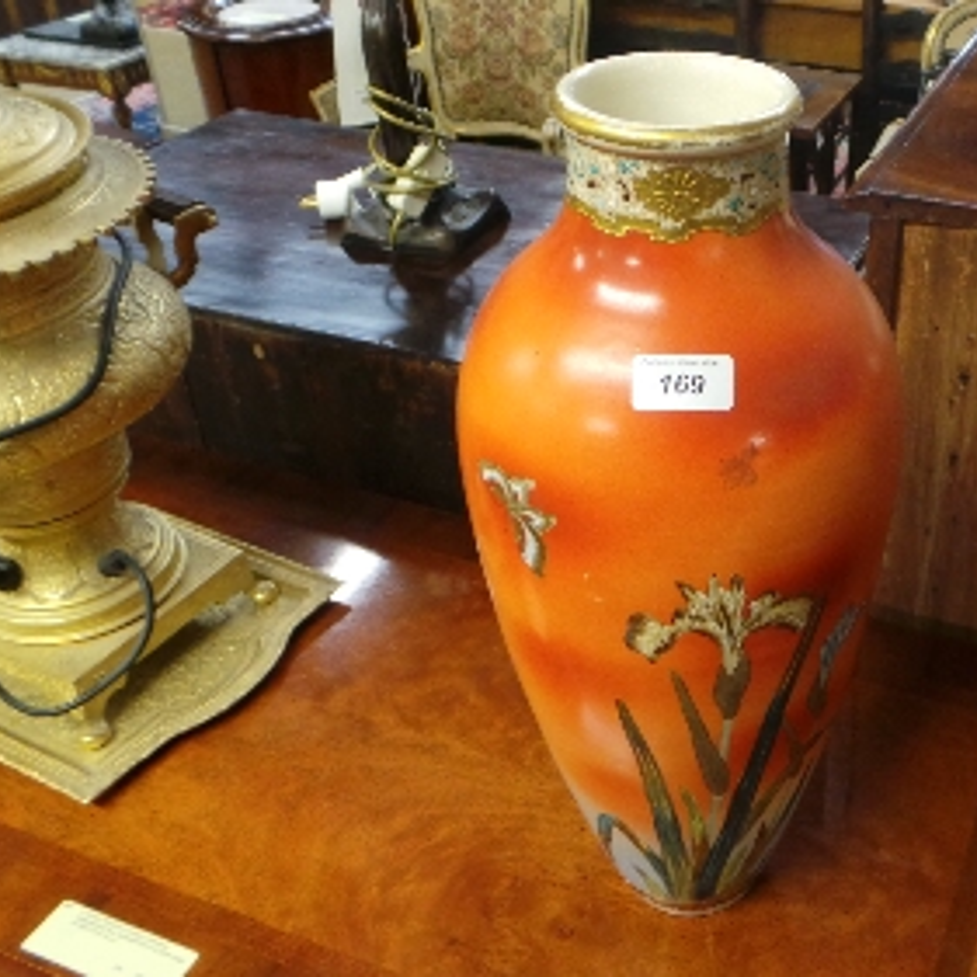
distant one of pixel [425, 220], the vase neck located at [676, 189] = Pixel [425, 220]
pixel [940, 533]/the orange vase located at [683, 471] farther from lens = Pixel [940, 533]
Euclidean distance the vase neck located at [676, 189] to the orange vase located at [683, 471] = 11.7 centimetres
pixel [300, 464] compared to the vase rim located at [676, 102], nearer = The vase rim located at [676, 102]
